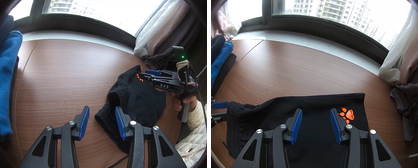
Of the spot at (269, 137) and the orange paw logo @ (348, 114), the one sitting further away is the orange paw logo @ (348, 114).
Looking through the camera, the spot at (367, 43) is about 0.295 m away.
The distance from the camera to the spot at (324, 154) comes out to 0.123 m.
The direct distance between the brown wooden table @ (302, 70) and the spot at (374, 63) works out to 0.364 m.
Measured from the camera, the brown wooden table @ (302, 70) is 0.234 m away.
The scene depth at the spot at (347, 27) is 0.290 m.
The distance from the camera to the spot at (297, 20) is 0.311 m.
